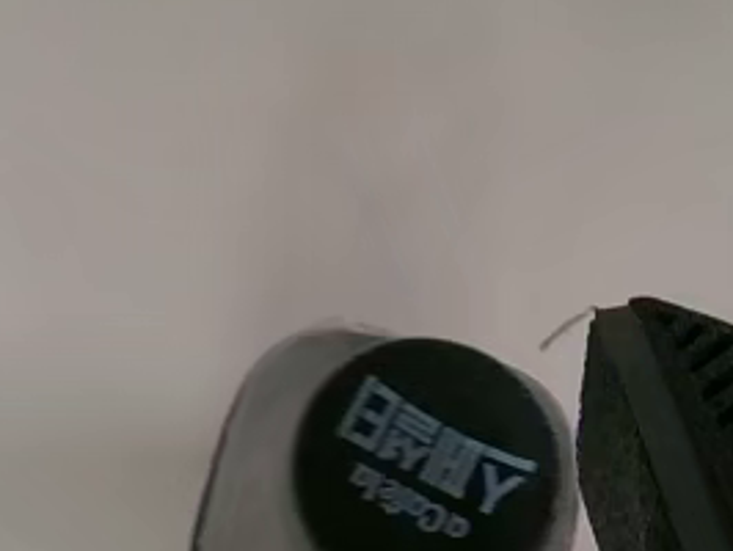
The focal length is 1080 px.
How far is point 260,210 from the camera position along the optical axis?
1.105ft

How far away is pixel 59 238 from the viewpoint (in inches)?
12.89

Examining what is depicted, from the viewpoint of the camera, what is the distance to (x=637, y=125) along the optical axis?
0.36 metres

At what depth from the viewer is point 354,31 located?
36.0 cm

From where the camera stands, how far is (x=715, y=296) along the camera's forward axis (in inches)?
13.46

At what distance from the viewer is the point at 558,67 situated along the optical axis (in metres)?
0.36

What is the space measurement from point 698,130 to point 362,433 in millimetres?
249

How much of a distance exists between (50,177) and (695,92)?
0.21m

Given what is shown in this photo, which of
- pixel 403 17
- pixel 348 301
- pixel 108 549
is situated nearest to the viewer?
pixel 108 549

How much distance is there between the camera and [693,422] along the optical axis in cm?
9.8

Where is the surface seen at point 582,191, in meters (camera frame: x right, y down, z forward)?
(0.070, -0.027, 0.349)

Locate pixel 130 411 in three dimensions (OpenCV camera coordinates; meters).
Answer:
(-0.069, 0.040, 0.313)

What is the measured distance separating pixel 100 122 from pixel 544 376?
16.0cm

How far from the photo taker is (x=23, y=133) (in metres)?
0.34

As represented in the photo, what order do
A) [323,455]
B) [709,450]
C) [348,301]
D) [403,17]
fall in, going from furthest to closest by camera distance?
[403,17] > [348,301] > [323,455] > [709,450]

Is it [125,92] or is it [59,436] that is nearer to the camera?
[59,436]

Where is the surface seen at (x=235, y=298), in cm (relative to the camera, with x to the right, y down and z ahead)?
(-4.0, 0.7, 32.7)

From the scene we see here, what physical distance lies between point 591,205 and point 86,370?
0.17 m

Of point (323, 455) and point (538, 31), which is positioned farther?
point (538, 31)

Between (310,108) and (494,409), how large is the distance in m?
0.21

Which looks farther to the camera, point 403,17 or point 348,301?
point 403,17

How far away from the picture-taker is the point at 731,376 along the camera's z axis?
0.10 m

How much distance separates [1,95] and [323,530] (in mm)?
244
